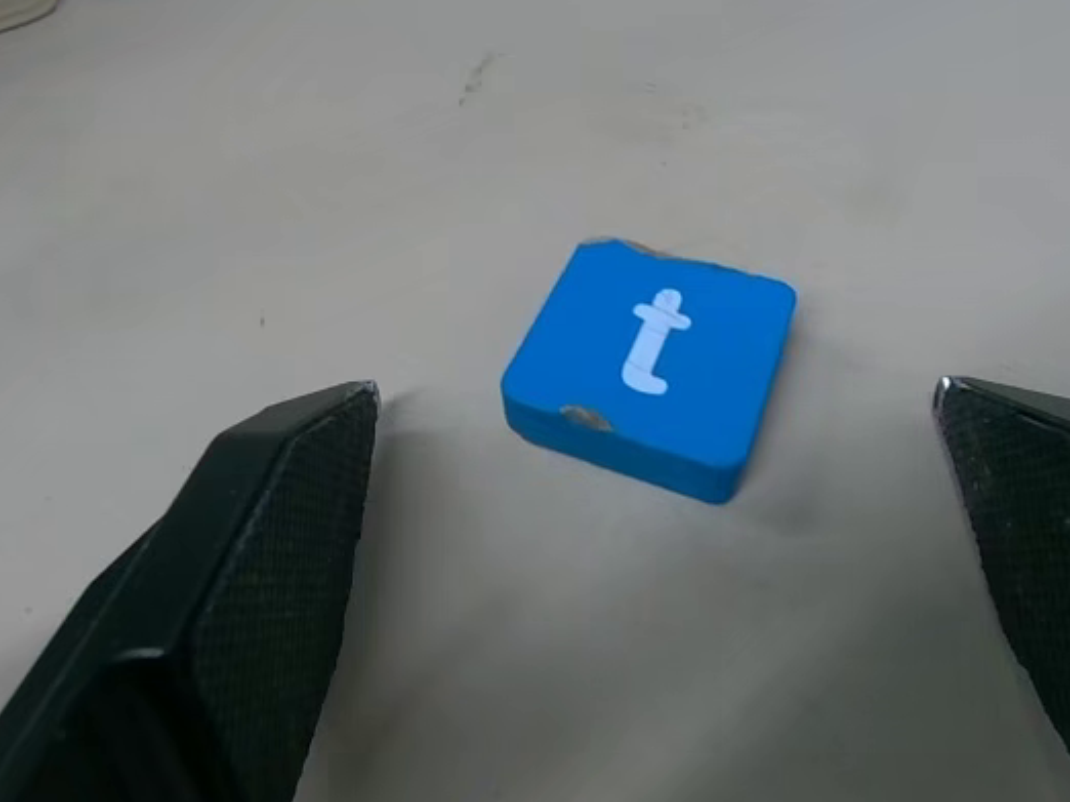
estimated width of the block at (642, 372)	3.0 cm.
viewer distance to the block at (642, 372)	9.8 cm.
